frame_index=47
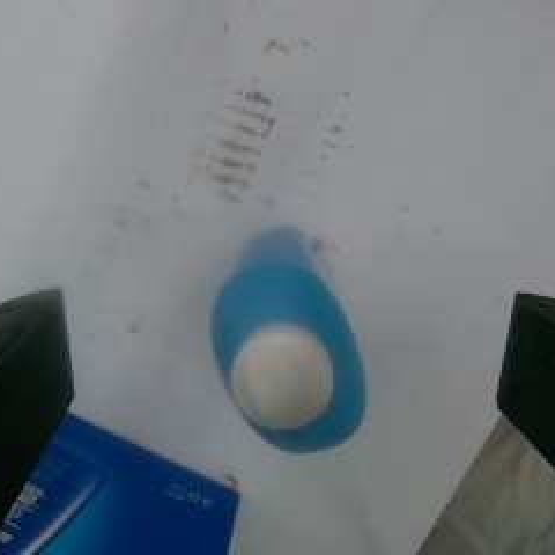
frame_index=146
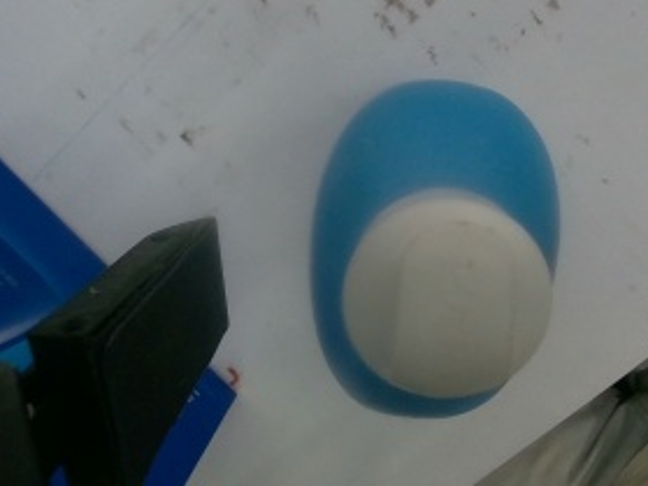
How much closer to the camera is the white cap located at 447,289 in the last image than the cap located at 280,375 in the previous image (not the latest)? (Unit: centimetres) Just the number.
8.3

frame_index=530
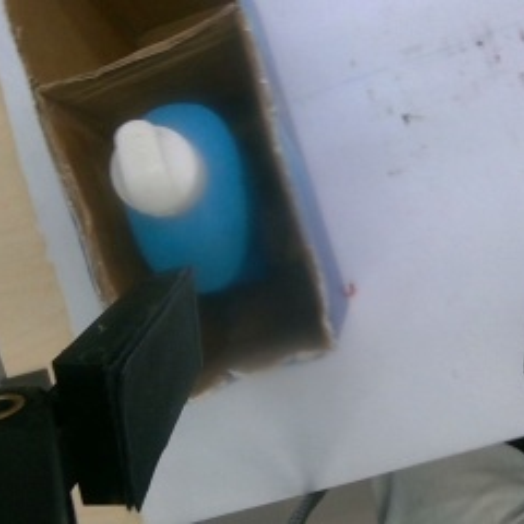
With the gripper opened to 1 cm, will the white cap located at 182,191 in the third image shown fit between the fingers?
no

